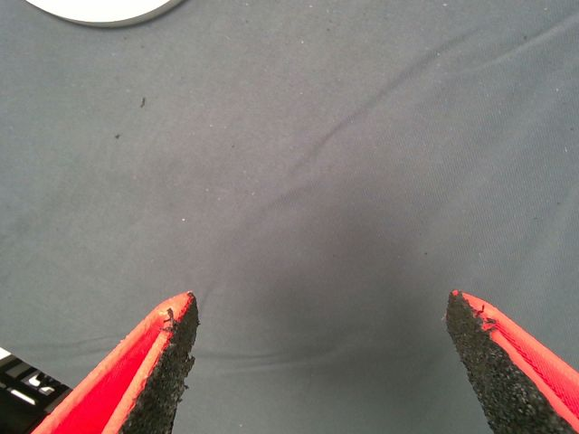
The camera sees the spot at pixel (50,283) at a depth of 20.0 centimetres.
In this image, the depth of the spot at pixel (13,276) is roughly 20.0 centimetres.
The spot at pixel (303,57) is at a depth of 17.3 centimetres.
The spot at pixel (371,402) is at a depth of 20.9 centimetres.
